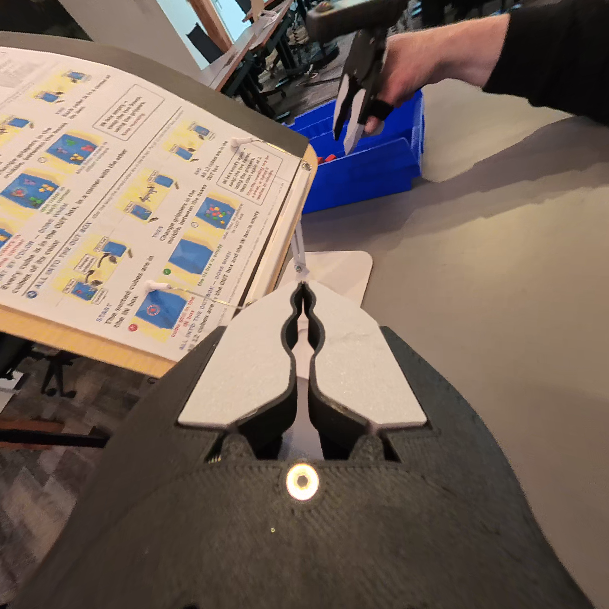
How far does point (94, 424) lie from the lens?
186.2cm

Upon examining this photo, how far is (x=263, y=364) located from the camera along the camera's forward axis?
79 mm

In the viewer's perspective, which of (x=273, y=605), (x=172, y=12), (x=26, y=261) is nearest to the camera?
(x=273, y=605)

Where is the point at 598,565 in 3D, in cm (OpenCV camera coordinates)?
(21.7, 19.2, 18.8)

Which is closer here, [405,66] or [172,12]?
[405,66]

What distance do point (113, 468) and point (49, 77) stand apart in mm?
426

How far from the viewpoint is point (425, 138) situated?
0.497m

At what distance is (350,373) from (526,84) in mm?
500

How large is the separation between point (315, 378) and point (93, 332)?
21.3 centimetres

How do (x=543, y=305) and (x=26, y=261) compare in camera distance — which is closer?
(x=26, y=261)

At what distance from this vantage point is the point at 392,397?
0.227 ft

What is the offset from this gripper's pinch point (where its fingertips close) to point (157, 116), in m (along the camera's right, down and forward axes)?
(-0.163, -0.198, 0.142)

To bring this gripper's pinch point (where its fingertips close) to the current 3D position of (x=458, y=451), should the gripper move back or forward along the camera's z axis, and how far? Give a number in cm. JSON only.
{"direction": "back", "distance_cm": 8.5}

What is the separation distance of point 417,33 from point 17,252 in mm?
520

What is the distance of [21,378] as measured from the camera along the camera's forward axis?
109.87 inches

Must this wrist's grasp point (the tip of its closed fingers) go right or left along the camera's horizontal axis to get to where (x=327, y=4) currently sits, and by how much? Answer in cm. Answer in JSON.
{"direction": "right", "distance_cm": 2.8}

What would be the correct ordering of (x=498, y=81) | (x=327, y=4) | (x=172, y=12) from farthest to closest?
1. (x=172, y=12)
2. (x=498, y=81)
3. (x=327, y=4)

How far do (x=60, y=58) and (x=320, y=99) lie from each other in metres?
3.241

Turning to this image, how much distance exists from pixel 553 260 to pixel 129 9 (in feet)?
26.112

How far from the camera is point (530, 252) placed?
31.2 centimetres

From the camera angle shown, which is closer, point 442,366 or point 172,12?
point 442,366

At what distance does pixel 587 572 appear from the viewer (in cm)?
18.9

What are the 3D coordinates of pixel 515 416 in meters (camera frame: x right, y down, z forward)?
(0.204, 0.108, 0.248)

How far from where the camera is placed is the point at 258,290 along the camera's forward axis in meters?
0.233

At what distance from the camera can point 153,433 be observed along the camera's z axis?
0.199 feet

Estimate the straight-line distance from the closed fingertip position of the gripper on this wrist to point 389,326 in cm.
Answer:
23.9

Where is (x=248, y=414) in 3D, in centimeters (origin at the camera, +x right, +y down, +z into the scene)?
(-1.4, 2.8, 6.5)
